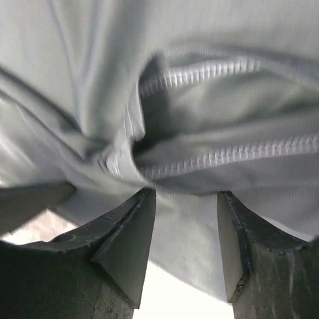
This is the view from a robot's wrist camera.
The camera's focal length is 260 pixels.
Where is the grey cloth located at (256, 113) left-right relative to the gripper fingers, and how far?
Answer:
right 3.4 centimeters
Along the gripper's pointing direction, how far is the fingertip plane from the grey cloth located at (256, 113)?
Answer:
1.2 centimeters
